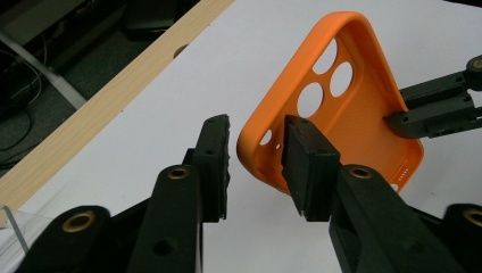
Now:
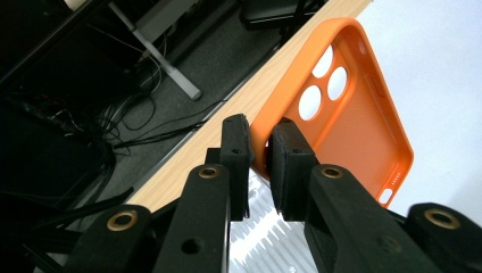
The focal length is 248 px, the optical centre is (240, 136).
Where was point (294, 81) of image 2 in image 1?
moved
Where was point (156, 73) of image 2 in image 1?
[35, 81]
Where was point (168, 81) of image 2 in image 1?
[51, 91]
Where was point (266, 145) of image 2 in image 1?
moved
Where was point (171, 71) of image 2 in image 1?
[54, 79]
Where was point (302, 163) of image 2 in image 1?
on the gripper
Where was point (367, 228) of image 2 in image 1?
on the gripper
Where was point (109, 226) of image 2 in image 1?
on the gripper
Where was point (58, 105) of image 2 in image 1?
out of view
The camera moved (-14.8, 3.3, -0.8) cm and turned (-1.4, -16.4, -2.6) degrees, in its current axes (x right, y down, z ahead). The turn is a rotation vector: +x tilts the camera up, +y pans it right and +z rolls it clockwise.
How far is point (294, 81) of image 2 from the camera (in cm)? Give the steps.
In image 1: it moved, so can't triangulate
Depth: about 10.9 cm
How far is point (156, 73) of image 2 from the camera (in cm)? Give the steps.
In image 1: (35, 81)
Lens distortion: small
Corrected for the turn = (35, 81) rotated by (1.4, 16.4, 2.6) degrees = (135, 78)
Parallax in x = 135 - 156 = -21 px
Pixels from centre = 135 - 240 = -105 px
Depth = (focal length * move right - pixels from centre * move ahead) / parallax = (248 * (-14.8) - (-105) * (-0.8)) / (-21) = (-3670.4 - 84) / (-21) = -3754.4 / (-21) = 178.8 cm
